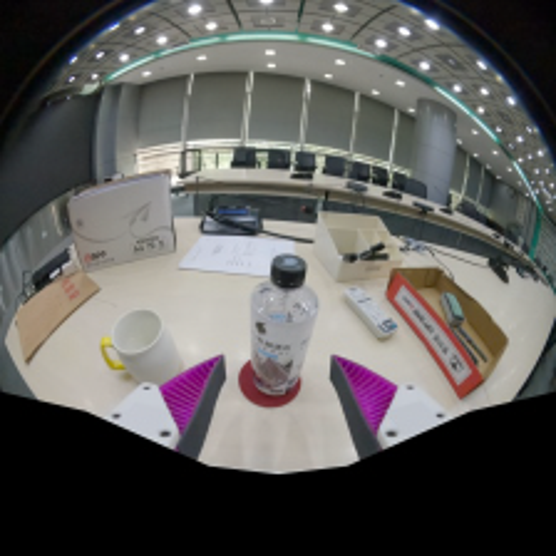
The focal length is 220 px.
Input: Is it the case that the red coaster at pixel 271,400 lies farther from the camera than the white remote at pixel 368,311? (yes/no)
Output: no
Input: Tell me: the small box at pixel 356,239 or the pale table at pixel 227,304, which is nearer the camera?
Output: pale table
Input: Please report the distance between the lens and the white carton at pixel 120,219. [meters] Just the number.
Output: 0.426
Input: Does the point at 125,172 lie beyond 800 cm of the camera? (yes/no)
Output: no
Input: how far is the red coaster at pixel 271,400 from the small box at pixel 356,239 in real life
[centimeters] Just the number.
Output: 48.3
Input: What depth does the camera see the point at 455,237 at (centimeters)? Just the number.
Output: 221.8
